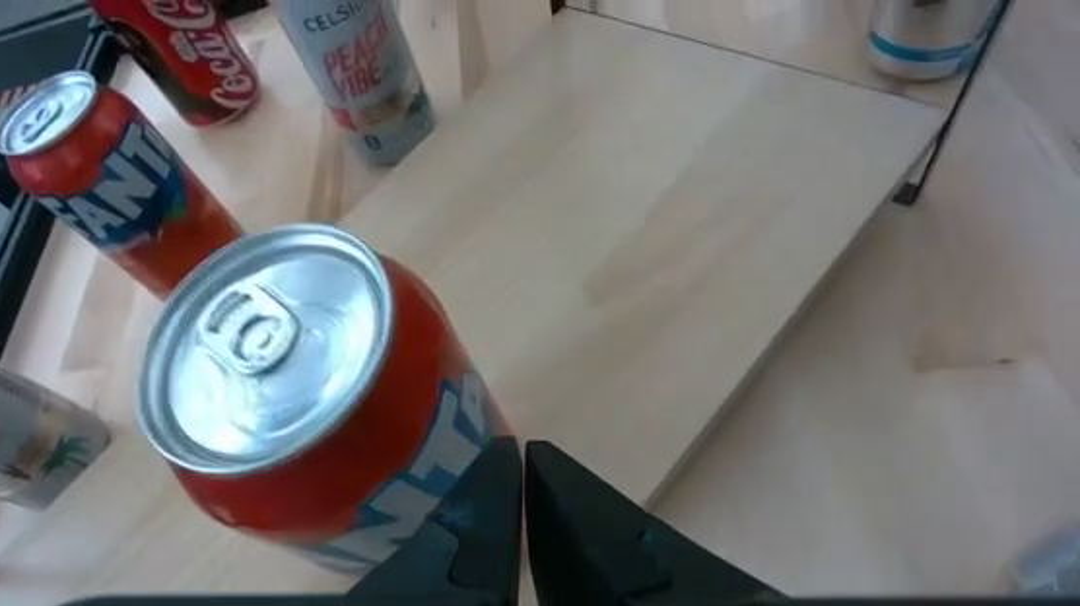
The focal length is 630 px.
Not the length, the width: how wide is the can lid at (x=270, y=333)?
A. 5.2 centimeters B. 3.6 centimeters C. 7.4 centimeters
A. 5.2 centimeters
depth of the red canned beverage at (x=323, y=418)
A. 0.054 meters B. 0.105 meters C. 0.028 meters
B. 0.105 meters
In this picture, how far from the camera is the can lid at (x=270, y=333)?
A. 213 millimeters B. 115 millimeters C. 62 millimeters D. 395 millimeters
B. 115 millimeters
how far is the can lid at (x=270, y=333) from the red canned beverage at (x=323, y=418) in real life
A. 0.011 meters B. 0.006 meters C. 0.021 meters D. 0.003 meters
C. 0.021 meters
